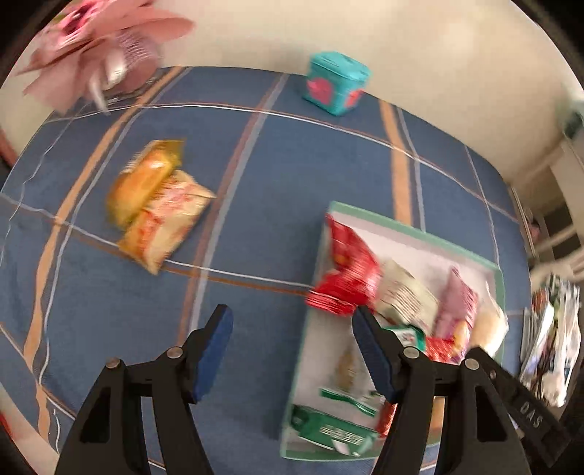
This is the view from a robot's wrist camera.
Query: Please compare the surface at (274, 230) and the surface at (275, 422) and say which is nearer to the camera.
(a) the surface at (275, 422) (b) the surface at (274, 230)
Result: a
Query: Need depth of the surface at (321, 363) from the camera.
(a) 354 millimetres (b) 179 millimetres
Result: b
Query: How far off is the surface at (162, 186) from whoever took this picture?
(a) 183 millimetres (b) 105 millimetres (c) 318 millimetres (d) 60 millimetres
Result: a
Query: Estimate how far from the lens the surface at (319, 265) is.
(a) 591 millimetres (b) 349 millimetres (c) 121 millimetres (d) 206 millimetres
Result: d
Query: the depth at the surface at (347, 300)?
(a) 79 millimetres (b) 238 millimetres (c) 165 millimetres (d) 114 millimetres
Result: c
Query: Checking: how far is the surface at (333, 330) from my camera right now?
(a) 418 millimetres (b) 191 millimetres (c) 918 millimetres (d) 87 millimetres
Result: b
